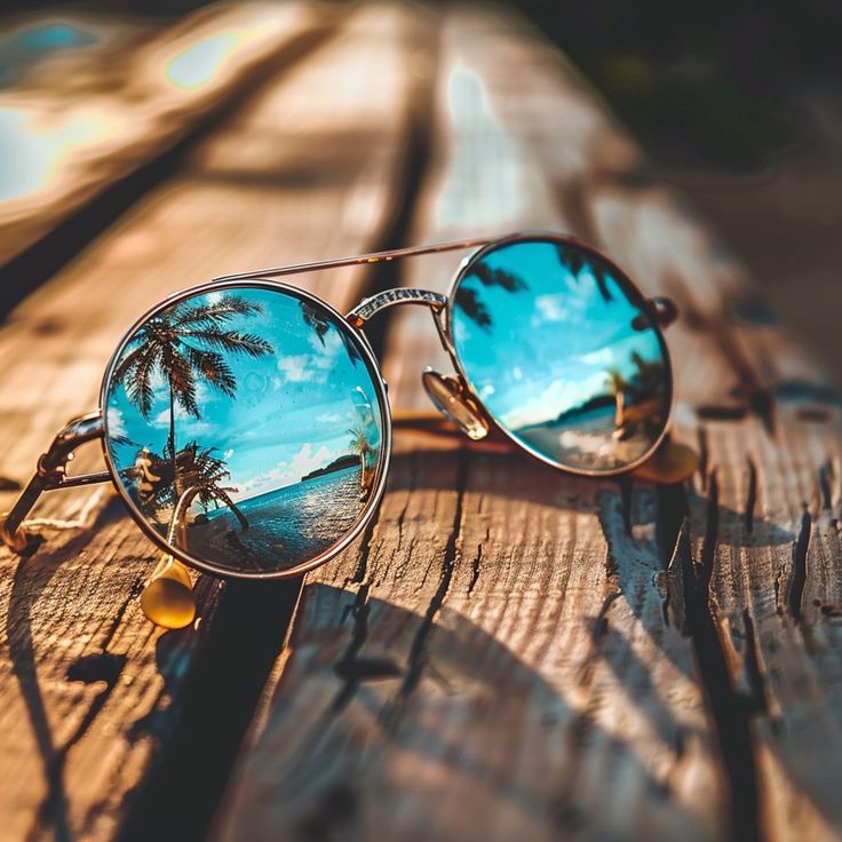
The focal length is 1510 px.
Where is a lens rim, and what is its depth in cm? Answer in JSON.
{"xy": [383, 422], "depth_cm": 26.8}
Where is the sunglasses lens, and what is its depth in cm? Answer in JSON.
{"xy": [247, 429], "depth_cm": 25.4}
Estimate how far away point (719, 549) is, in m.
0.259
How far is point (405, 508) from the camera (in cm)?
27.3
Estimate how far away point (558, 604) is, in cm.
23.9
